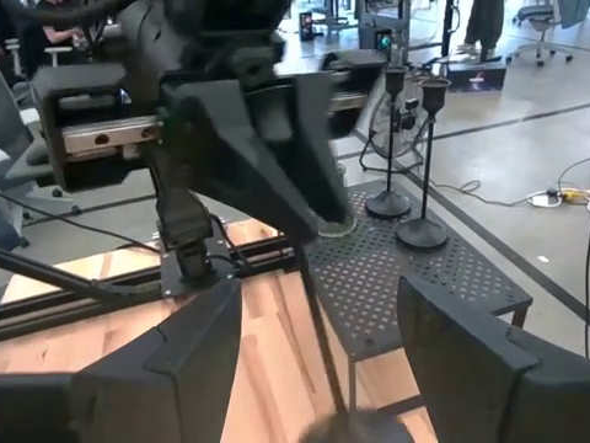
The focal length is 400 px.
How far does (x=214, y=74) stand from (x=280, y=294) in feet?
1.668

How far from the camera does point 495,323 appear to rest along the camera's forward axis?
7.7 centimetres

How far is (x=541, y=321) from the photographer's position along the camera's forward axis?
1.621 meters

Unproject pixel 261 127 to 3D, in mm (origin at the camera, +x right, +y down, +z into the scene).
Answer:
(-18, -48, 205)

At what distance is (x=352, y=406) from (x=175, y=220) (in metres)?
0.357

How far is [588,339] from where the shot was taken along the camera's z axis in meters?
1.530

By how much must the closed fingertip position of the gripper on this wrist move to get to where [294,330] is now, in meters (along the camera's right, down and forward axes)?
(-0.009, 0.146, 0.495)

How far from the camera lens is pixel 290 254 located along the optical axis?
2.413 ft

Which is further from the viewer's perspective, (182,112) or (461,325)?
(182,112)

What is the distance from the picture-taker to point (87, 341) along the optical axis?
61.6cm

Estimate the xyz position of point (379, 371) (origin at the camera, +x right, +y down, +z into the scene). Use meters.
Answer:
(0.112, 0.200, 0.534)

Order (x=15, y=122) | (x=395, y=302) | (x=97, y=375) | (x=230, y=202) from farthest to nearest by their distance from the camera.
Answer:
(x=15, y=122) → (x=395, y=302) → (x=230, y=202) → (x=97, y=375)

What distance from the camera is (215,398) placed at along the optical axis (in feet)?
0.254

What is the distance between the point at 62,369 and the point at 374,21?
5.461 m

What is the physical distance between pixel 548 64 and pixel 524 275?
3.731 m

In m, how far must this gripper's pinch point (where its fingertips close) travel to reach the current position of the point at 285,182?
0.078

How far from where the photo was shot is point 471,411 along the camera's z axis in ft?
0.239

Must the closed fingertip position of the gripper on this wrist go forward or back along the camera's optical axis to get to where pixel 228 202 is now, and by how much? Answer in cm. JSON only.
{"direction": "forward", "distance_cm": 8.5}

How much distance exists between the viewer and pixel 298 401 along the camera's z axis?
50.7 centimetres

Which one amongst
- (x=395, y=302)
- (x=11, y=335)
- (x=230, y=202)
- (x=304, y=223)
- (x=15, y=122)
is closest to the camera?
(x=304, y=223)

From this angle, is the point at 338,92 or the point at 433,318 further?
the point at 338,92

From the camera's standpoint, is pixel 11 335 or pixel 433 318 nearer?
pixel 433 318

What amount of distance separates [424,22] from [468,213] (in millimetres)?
4004

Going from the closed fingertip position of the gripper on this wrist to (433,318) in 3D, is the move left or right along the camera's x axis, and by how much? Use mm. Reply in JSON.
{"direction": "right", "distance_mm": 22}

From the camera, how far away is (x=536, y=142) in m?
2.974

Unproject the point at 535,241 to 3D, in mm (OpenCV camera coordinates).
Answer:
(1214, 103, 2035)

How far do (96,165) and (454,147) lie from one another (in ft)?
10.409
